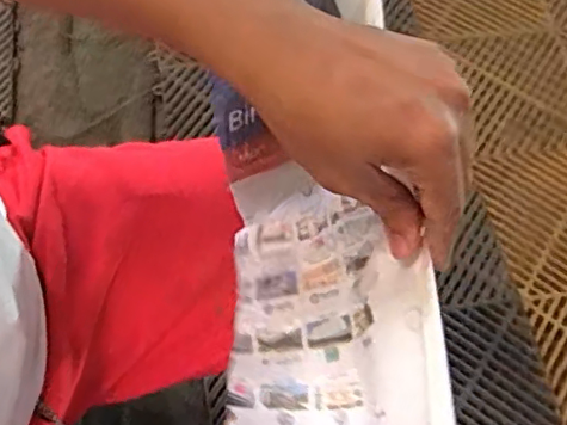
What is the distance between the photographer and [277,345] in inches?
18.10

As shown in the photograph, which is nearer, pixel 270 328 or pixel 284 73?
pixel 284 73

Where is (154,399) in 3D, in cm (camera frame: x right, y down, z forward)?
(-15.4, 21.8, 80.5)

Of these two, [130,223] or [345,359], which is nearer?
[345,359]

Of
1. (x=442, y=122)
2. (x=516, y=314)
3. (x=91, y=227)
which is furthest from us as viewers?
(x=516, y=314)

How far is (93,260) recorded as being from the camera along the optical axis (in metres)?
0.502

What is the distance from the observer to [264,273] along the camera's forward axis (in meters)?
0.489

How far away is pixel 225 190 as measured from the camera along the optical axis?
52.5 centimetres

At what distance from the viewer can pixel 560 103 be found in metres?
1.050

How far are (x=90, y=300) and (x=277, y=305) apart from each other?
139mm

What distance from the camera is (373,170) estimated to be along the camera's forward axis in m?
0.367

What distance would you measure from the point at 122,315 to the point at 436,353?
228 mm

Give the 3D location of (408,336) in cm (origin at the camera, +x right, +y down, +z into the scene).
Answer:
(6.5, 6.7, 39.9)

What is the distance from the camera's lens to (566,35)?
43.37 inches

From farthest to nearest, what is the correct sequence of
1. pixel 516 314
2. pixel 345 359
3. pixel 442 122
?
1. pixel 516 314
2. pixel 345 359
3. pixel 442 122

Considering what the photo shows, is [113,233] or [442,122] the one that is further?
[113,233]

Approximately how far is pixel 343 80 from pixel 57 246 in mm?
276

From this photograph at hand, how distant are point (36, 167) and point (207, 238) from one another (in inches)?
6.23

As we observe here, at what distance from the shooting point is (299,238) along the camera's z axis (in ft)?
1.606

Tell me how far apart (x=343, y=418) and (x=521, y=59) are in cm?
79.4

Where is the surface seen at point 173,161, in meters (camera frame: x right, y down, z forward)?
(-0.090, -0.041, 0.546)

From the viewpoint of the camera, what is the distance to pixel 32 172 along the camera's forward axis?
1.773 feet

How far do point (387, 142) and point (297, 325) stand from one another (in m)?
0.171
